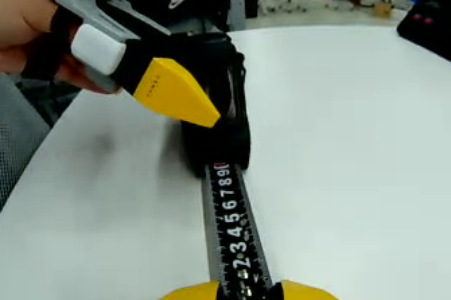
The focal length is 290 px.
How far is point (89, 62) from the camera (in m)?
0.142
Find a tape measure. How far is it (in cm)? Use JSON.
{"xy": [238, 263], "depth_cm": 11.8}
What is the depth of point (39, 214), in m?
0.176
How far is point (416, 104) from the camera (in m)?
0.278
